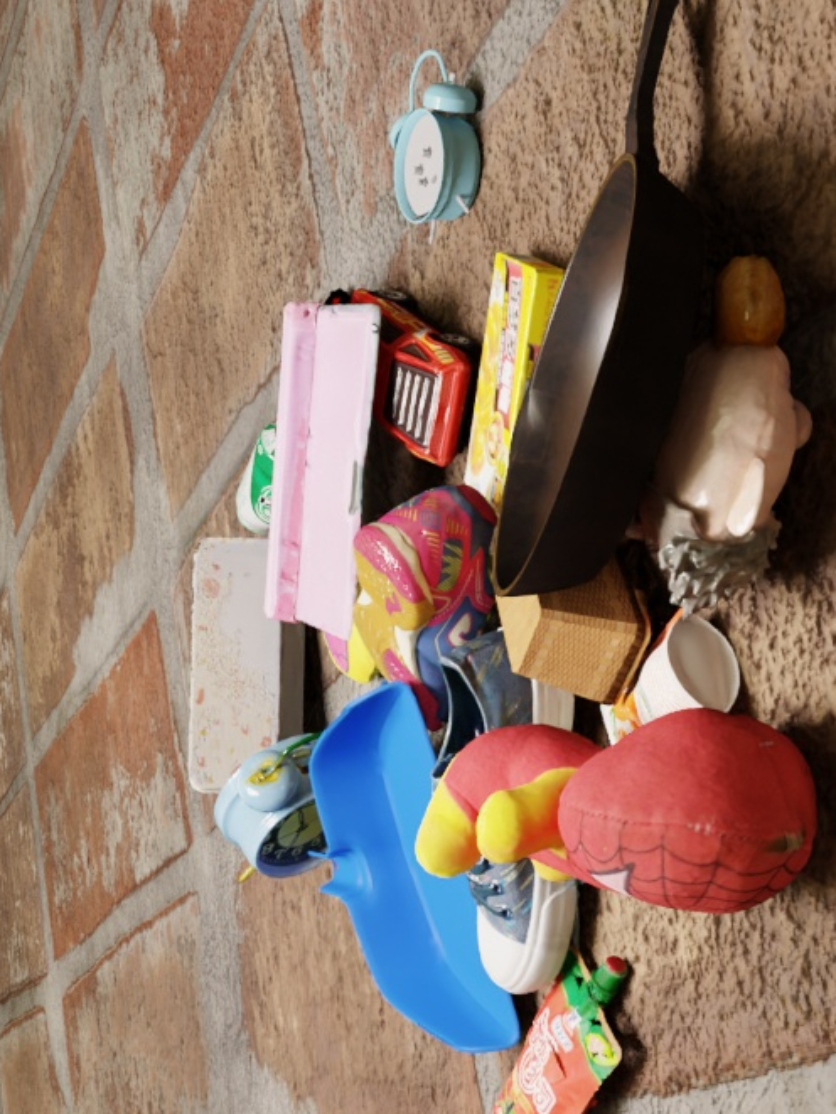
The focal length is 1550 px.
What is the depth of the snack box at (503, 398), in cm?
96.2
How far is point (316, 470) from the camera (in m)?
1.085
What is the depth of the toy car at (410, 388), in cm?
109.1
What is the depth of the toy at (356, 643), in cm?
118.8
